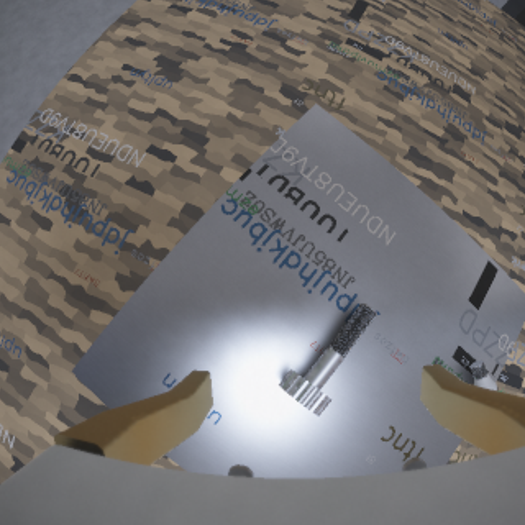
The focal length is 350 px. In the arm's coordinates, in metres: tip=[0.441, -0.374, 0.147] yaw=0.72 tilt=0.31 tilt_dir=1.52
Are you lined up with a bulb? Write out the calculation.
Bulb: pixel (483, 376)
Going straight down, the gripper lands at: (272, 358)
Gap right in the image ≈ 0.188 m
Gap up in the image ≈ -0.031 m
Image right, in the arm's axes = (cos(yaw), sin(yaw)) = (cos(0.72), sin(0.72)) = (0.752, 0.659)
Image up, in the arm's axes = (-sin(yaw), cos(yaw)) = (-0.659, 0.752)
Move = gap right × image right + gap up × image up = 0.188 × (0.752, 0.659) + (-0.031) × (-0.659, 0.752) = (0.162, 0.101) m
Target = tip + move = (0.441, -0.374) + (0.162, 0.101) = (0.603, -0.273) m
Length of the move = √(0.162² + 0.101²) = 0.191 m
Lined up (within 0.02 m)? 0.191 ≥ 0.02, so no
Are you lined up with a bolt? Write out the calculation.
Bolt: pixel (327, 363)
Going straight down, the gripper lands at: (272, 358)
Gap right in the image ≈ 0.037 m
Gap up in the image ≈ -0.002 m
Image right, in the arm's axes = (cos(yaw), sin(yaw)) = (cos(0.72), sin(0.72)) = (0.752, 0.659)
Image up, in the arm's axes = (-sin(yaw), cos(yaw)) = (-0.659, 0.752)
Move = gap right × image right + gap up × image up = 0.037 × (0.752, 0.659) + (-0.002) × (-0.659, 0.752) = (0.029, 0.023) m
Target = tip + move = (0.441, -0.374) + (0.029, 0.023) = (0.470, -0.351) m
Length of the move = √(0.029² + 0.023²) = 0.037 m
Lined up (within 0.02 m)? 0.037 ≥ 0.02, so no
